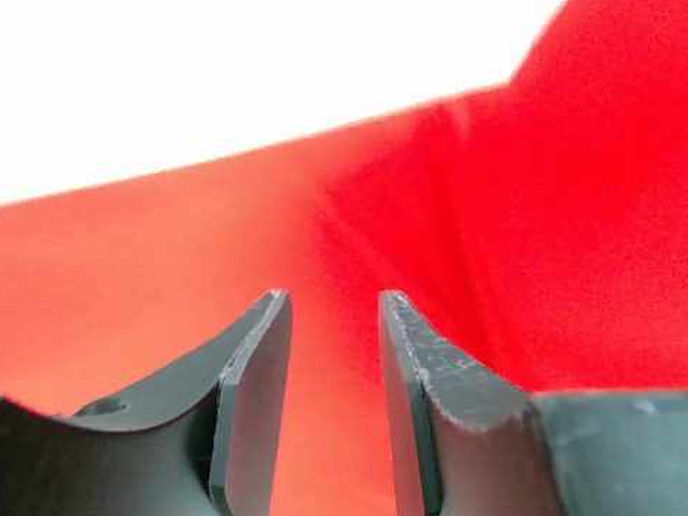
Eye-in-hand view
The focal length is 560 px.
range to the point at column 205, row 389: 8.2 cm
distance between the point at column 379, row 12 and the point at column 386, row 16: 0.5 cm
farther item, the point at column 386, row 16 vs the point at column 198, row 459: the point at column 386, row 16
depth reading for the point at column 182, row 393: 8.1 cm
the point at column 228, row 510 distance from viewpoint: 8.4 cm
